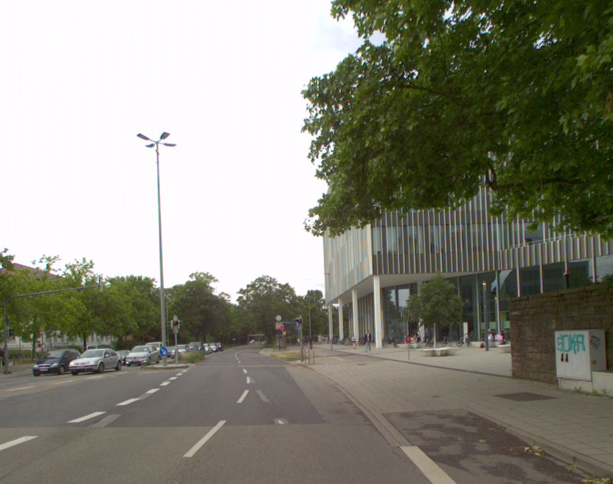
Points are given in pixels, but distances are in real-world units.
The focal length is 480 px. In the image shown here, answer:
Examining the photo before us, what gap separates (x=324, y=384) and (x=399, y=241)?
132 ft

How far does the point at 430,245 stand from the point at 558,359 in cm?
4444

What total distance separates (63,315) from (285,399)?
41637 mm

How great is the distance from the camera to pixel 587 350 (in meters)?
10.2

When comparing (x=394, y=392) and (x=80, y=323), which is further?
(x=80, y=323)

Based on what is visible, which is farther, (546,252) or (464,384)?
(546,252)

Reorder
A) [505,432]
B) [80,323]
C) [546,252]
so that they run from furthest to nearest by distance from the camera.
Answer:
[80,323]
[546,252]
[505,432]

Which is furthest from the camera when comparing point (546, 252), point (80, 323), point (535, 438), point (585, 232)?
point (80, 323)

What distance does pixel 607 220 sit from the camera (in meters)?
17.3

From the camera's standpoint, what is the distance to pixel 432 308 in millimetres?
36460

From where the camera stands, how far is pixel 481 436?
6830mm

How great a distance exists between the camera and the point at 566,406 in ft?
28.2

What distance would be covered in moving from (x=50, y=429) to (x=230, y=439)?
355 centimetres

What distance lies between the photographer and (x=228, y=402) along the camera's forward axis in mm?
11414

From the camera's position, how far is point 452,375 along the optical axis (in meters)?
15.7

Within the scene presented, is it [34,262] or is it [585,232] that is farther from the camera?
[34,262]

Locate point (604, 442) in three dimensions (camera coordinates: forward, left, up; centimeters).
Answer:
(585, -378, -251)

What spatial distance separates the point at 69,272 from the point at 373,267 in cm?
3765

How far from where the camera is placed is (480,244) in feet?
183

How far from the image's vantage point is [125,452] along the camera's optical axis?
6.07 metres

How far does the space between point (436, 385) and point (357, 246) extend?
159 feet

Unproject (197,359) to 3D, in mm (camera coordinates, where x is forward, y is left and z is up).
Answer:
(35831, 8508, -8968)

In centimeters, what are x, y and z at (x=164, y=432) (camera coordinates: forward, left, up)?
(754, 241, -313)
